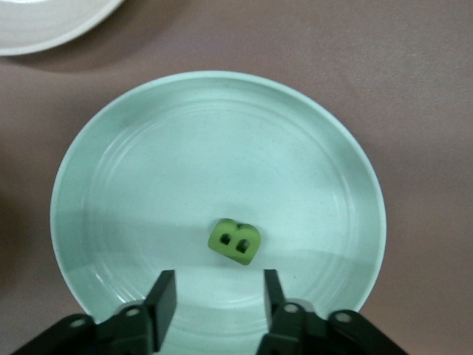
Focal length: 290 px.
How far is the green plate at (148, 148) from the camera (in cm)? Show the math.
Physical span ≈ 19.5 cm
Edge pixels: (50, 213), (385, 213)
Span in the image = 385 - 50 = 335 px
Depth = focal length * physical span / span in the image = 290 * 19.5 / 335 = 16.9 cm
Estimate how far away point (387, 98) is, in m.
0.17
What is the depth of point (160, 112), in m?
0.17
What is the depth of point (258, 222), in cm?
19.0
